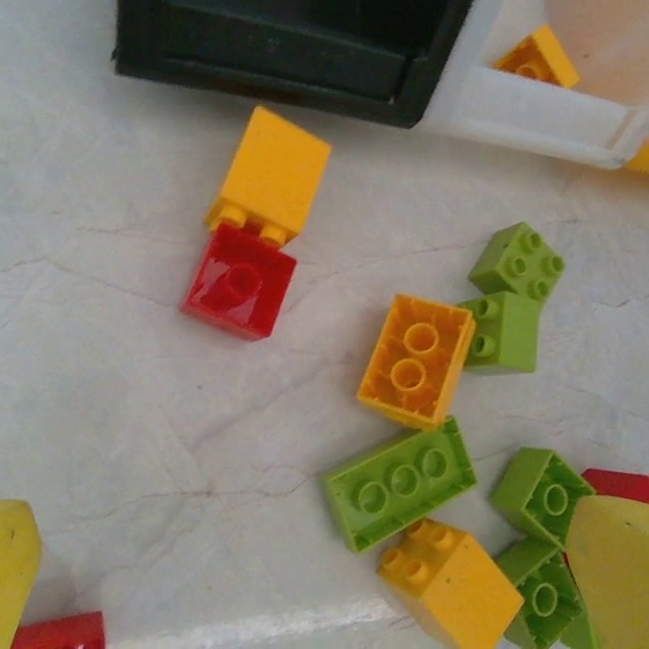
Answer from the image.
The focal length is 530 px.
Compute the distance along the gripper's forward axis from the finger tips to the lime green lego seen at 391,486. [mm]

93

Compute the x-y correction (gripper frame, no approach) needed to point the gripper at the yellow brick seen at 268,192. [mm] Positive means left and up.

11, 33

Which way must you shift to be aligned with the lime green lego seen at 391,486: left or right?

right

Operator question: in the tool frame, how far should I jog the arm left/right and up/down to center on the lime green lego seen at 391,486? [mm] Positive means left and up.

-37, -77

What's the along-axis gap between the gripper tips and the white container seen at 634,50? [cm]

21.3

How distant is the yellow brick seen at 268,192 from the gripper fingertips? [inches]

4.9

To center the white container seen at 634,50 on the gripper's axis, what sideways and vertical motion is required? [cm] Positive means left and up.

-16.0, 8.1

